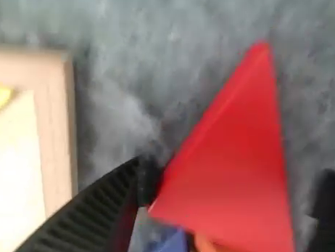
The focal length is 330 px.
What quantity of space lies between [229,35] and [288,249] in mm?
83

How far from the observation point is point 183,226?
0.121 metres

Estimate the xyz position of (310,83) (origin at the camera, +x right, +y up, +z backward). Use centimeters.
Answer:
(4.4, 1.3, -10.2)

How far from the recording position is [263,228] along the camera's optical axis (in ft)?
0.398

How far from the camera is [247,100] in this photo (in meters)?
0.097

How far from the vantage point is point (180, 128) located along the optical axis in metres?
0.111

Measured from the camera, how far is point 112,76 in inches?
4.03

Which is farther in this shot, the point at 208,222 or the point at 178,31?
the point at 208,222

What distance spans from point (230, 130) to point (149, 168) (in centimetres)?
3.3

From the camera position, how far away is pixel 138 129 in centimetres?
11.1

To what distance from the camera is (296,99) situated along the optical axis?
10.5cm

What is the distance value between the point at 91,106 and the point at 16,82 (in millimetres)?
24

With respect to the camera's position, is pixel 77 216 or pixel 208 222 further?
pixel 208 222

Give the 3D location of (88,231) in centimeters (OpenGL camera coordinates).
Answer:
(-2.0, -2.7, -8.7)

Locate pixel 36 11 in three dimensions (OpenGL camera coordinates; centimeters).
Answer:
(-3.8, 3.3, -9.4)

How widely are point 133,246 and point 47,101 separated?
0.073 m

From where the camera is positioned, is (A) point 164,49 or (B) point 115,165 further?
(B) point 115,165

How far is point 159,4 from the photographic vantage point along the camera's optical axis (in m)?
0.092

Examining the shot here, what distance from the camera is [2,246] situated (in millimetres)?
139

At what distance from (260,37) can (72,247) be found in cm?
7.6

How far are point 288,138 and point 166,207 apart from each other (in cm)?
4.8
